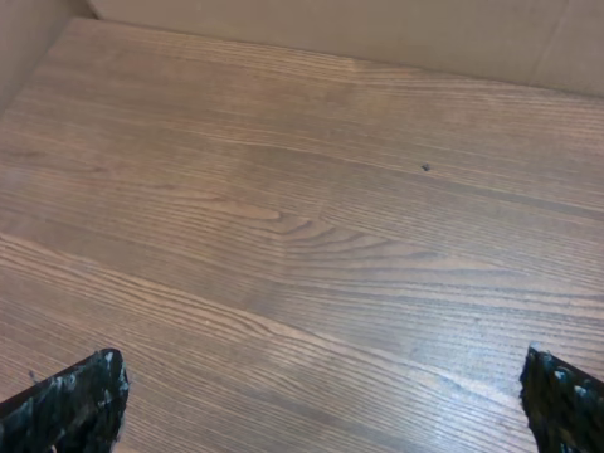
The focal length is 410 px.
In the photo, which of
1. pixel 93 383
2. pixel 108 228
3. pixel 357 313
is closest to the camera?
pixel 93 383

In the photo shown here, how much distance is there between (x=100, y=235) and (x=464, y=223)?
43.8 cm

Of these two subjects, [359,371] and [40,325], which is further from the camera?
[40,325]

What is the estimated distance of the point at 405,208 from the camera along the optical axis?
46.7 cm

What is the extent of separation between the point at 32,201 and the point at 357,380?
47.7 cm

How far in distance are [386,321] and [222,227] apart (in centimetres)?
22.1

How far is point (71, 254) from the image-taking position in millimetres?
516

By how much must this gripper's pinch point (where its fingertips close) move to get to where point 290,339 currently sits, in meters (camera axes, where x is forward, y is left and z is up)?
(0.334, 0.017, -0.084)

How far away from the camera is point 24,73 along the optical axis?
0.663 metres

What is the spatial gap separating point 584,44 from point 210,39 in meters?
0.503

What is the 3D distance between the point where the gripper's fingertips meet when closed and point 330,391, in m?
0.334

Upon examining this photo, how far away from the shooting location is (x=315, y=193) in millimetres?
495

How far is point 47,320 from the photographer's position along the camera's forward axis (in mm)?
484

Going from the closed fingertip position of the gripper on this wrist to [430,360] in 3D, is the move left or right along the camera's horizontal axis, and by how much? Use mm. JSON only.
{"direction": "right", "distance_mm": 123}

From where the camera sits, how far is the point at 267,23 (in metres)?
0.575

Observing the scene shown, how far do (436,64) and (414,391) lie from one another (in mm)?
409

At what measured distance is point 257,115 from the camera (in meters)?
0.558

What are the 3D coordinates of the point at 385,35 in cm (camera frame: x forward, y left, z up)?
(52.3, -10.9, 24.7)

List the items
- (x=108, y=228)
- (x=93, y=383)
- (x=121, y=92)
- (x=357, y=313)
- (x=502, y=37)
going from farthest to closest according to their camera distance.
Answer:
(x=121, y=92) > (x=108, y=228) > (x=502, y=37) > (x=357, y=313) > (x=93, y=383)

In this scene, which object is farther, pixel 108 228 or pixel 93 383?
pixel 108 228

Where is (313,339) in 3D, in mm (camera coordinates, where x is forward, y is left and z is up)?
(425, -13, -117)

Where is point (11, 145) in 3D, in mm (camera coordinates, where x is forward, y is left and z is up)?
(607, 413, 116)

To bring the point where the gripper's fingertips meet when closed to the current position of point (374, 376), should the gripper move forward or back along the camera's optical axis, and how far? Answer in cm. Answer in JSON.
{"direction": "forward", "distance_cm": 30.5}

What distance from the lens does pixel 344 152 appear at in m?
0.511

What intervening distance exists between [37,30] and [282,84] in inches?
16.34

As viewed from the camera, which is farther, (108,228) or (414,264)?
(108,228)

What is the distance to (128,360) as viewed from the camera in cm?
44.9
